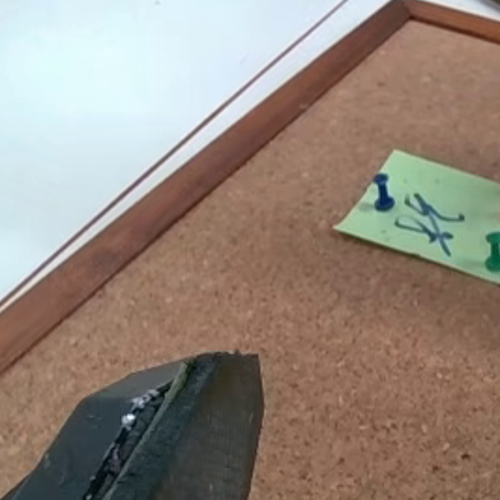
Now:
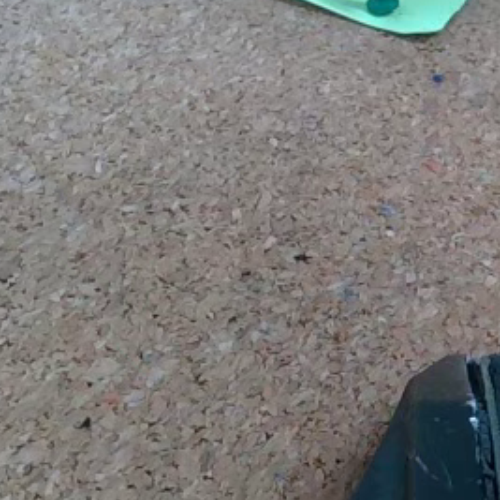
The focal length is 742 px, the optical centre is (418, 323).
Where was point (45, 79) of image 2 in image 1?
[299, 338]
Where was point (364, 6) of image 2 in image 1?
[484, 264]
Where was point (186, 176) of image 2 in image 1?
[391, 403]
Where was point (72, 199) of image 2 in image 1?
[330, 423]
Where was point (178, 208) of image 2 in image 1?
[390, 426]
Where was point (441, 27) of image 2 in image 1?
out of view
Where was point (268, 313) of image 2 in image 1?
[451, 493]
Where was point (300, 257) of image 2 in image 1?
[464, 456]
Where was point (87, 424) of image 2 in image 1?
out of view
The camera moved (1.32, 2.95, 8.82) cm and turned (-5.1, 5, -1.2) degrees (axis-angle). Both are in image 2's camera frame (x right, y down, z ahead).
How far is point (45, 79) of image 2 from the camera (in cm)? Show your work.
Same point in image 1: (299, 338)
Lens distortion: small
Without the rotation = (299, 338) rotated by (5.1, -5, 1.2) degrees = (231, 268)
Parallax in y = 268 − 79 = 189 px
Pixels from centre = 268 − 323 = -55 px
Depth = (focal length × move down − pixels from centre × move ahead) ÷ parallax = (742 × 2.95 − (-55) × 8.82) ÷ 189 = (2188.9 − (-485.1)) ÷ 189 = 2674 ÷ 189 = 14.1 cm
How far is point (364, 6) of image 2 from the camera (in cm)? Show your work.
Same point in image 1: (484, 264)
Lens distortion: small
Without the rotation = (484, 264) rotated by (5.1, -5, 1.2) degrees = (421, 198)
Parallax in y = 198 − 6 = 192 px
Pixels from centre = 198 − 323 = -125 px
Depth = (focal length × move down − pixels from centre × move ahead) ÷ parallax = (742 × 2.95 − (-125) × 8.82) ÷ 192 = (2188.9 − (-1102.5)) ÷ 192 = 3291.4 ÷ 192 = 17.1 cm
